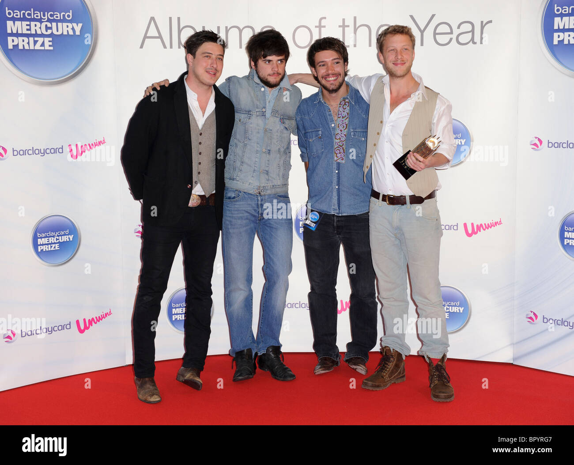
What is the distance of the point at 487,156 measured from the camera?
3998 mm

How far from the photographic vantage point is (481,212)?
160 inches

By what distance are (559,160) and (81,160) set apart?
141 inches

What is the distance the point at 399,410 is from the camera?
3.14m

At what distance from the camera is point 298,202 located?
4.33m

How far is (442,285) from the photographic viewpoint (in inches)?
165

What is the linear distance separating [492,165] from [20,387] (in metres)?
3.93

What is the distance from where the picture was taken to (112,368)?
157 inches

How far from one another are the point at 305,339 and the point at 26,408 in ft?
7.04

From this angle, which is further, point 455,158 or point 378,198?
point 455,158

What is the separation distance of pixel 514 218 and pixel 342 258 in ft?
4.61

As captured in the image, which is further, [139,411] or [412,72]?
[412,72]

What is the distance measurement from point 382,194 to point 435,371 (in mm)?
1239

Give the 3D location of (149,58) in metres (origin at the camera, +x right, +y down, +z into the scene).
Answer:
(-1.09, -1.37, 3.99)

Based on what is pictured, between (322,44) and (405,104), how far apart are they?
73cm

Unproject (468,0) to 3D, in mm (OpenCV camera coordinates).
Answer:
(1412, -1805, 3926)

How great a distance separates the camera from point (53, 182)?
146 inches

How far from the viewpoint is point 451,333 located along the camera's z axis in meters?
4.20

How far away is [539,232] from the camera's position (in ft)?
12.8

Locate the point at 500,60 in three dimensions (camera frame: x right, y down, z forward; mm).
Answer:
(1647, -1331, 3904)

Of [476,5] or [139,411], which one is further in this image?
[476,5]
